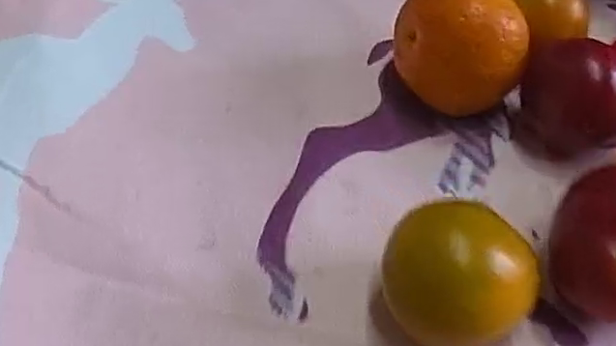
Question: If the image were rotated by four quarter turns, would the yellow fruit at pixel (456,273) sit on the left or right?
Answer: Right

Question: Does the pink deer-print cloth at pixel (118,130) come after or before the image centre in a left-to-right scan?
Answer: Before

